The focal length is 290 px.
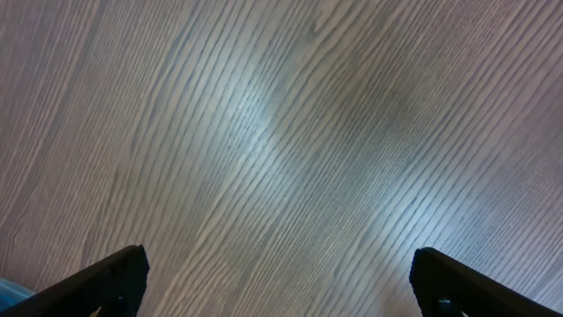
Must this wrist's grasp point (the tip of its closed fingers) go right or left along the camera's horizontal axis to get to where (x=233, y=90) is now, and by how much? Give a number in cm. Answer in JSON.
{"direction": "left", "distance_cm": 4.9}

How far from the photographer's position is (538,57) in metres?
0.283

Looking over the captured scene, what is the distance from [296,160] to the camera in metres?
0.321

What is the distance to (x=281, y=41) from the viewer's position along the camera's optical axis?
296mm

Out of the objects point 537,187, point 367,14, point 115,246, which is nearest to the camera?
point 367,14

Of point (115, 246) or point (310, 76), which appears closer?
point (310, 76)

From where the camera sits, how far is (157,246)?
35.5cm

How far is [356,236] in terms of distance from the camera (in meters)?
0.335

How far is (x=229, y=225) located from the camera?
343 mm

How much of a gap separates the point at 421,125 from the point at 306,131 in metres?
0.123

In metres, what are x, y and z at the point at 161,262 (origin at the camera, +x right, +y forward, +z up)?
(-0.149, 0.359, -0.133)

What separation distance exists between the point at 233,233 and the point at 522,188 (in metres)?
0.329

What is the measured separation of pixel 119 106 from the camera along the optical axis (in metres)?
0.321

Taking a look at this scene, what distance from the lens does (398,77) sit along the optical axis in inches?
11.62

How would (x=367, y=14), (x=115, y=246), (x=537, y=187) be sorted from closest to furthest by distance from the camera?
(x=367, y=14)
(x=537, y=187)
(x=115, y=246)

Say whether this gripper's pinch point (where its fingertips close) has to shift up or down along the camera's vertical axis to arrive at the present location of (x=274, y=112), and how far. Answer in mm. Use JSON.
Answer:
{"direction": "up", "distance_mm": 84}

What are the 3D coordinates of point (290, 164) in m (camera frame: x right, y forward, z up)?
(0.013, 0.322, -0.008)

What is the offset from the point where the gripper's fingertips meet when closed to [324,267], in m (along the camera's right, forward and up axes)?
(0.055, 0.251, -0.098)

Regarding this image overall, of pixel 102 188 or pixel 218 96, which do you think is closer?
pixel 218 96

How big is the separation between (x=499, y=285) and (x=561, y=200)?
1.170 ft

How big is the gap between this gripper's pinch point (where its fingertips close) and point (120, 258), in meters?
0.047

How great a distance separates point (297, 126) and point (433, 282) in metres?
0.242

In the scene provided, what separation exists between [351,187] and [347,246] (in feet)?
0.240

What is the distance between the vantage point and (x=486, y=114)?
0.975 feet

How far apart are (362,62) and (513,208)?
235 mm

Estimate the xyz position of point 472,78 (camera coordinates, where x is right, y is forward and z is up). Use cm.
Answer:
(19.9, 29.1, 8.1)
